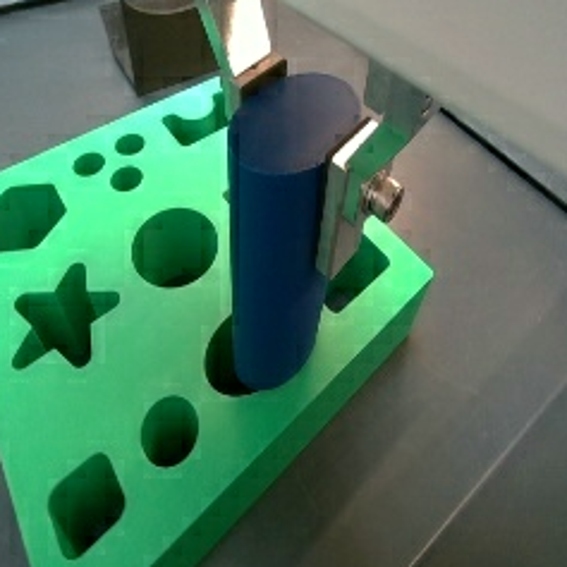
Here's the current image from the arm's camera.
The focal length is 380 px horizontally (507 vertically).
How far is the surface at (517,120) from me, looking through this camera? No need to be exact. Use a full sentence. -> From where the picture was taken, the surface at (517,120) is about 6 cm away.
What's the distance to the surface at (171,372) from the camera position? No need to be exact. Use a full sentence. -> The distance between the lens and the surface at (171,372) is 19 cm.
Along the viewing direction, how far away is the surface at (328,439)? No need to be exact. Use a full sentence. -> Relative to the camera, the surface at (328,439) sits at a depth of 23 cm.
